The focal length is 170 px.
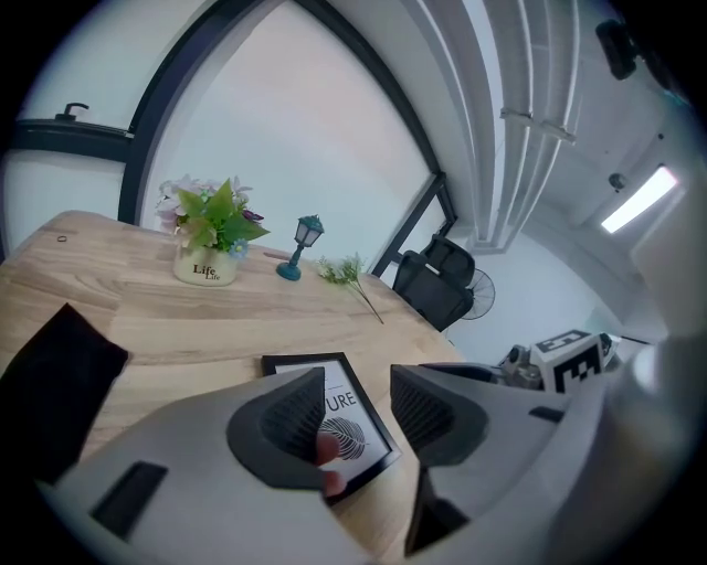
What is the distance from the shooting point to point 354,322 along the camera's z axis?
17.51 inches

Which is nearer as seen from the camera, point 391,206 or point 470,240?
point 391,206

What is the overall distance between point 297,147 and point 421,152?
3.212 ft

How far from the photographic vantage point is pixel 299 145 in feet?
1.972

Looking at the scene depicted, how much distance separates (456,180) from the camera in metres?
1.188

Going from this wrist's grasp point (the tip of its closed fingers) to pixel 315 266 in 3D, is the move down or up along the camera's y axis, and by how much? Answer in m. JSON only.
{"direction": "up", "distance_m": 0.123}

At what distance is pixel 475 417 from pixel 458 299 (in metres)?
0.841

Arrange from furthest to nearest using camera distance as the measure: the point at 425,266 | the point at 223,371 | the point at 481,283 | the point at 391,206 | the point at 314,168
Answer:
the point at 481,283 → the point at 391,206 → the point at 425,266 → the point at 314,168 → the point at 223,371

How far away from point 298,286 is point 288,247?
0.552 meters

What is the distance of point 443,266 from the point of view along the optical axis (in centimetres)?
79.7

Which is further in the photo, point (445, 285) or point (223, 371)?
point (445, 285)

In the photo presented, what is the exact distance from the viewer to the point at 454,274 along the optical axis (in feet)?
2.528

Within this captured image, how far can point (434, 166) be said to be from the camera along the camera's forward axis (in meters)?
1.147

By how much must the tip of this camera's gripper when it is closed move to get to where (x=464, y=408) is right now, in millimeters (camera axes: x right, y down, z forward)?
(30, -9, -66)

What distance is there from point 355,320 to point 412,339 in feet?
0.806

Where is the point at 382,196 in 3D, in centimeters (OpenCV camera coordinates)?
(19.0, -62.9, 110.2)

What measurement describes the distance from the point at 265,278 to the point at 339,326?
0.220 m

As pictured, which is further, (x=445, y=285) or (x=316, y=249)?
(x=316, y=249)

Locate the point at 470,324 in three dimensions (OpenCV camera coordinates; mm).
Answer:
(1900, 687, 2411)

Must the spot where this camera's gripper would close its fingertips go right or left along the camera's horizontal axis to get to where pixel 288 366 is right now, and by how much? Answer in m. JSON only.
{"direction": "left", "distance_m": 0.108}

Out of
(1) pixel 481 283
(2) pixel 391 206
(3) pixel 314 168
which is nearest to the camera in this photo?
(3) pixel 314 168

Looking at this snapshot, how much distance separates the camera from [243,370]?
182 mm

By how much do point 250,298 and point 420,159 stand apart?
4.834 ft

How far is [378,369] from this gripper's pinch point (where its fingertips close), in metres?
0.264

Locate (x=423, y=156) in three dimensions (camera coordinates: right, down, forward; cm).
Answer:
(53.7, -102.5, 107.3)

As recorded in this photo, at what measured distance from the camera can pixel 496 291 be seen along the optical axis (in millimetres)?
2237

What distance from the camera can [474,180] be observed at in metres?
1.098
